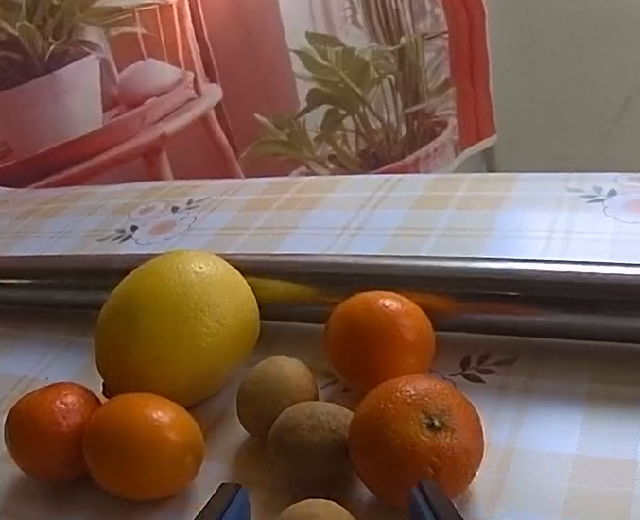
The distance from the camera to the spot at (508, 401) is 22.3 cm.
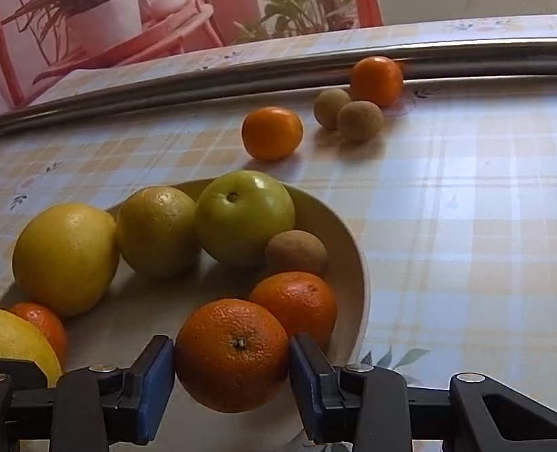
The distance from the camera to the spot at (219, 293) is 24.4 cm.
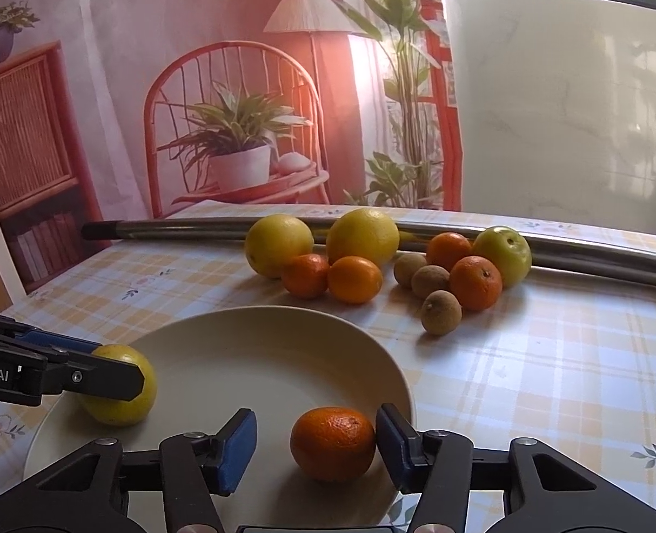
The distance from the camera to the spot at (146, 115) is 70.9 cm.
